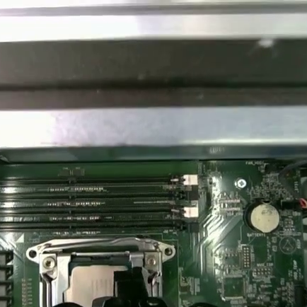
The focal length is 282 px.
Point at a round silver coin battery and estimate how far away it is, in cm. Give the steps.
Location: (262, 217)
Endpoints: (251, 210), (278, 224)
Apparent size = √((278 − 251)² + (224 − 210)²) = 30 px
Physical size ≈ 2.1 cm
Depth = focal length × physical size ÷ apparent size = 282 × 2.1 ÷ 30 = 19.7 cm
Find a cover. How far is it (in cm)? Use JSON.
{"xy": [100, 252], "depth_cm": 19.2}
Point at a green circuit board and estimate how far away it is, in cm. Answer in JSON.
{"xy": [227, 283], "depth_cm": 19.4}
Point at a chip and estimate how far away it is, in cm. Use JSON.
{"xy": [89, 290], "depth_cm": 18.6}
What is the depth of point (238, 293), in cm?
19.4
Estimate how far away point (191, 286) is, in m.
0.19
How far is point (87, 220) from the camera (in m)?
0.19
